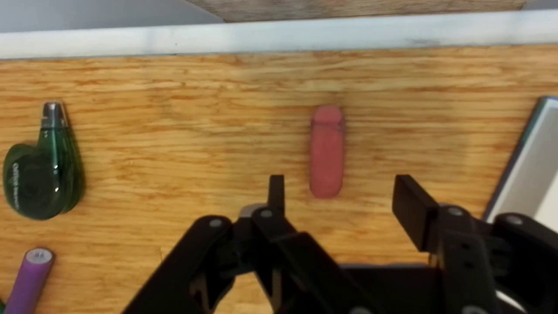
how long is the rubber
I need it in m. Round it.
0.06
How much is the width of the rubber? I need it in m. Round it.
0.02
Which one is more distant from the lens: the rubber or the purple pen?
purple pen
